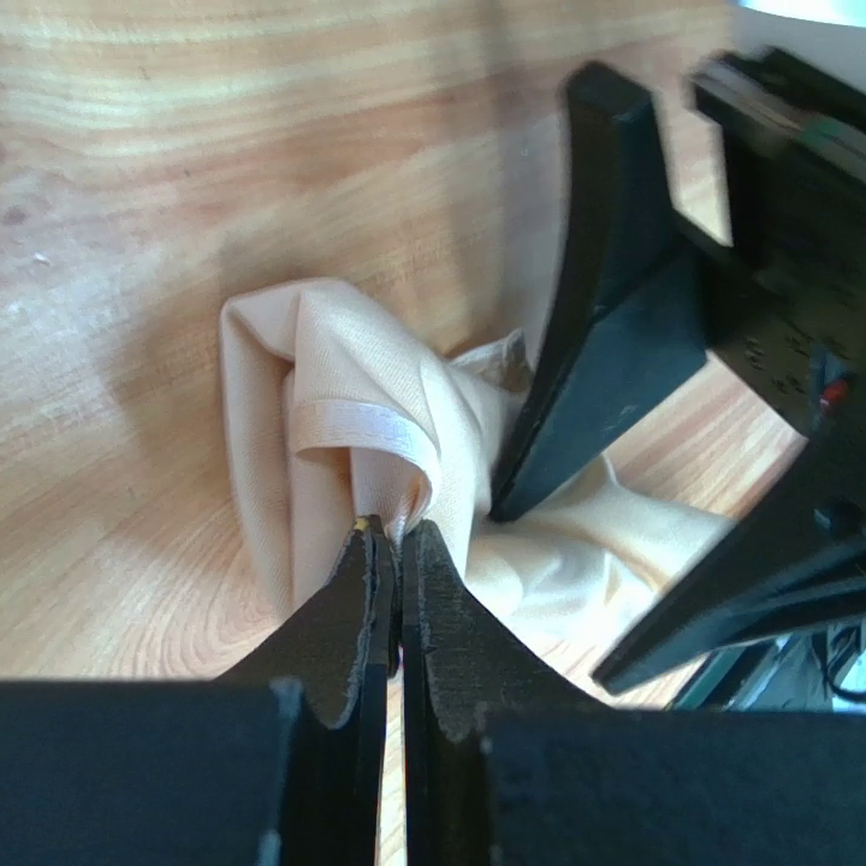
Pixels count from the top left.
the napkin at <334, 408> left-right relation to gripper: left
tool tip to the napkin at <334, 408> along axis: 2 centimeters
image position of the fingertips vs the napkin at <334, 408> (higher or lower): lower
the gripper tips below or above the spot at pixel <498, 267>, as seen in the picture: below
